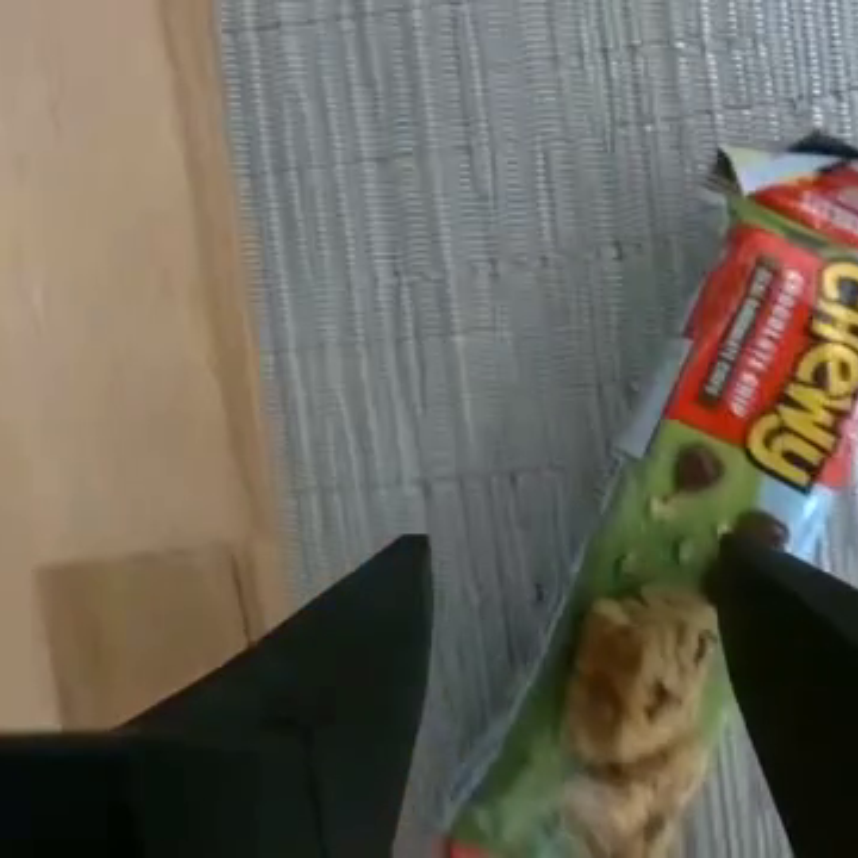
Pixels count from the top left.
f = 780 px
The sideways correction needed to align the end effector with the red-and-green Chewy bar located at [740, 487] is 0.025 m to the right.
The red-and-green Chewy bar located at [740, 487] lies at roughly 0.113 m from the camera.
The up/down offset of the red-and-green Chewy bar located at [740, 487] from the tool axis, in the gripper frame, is 0.008 m up.
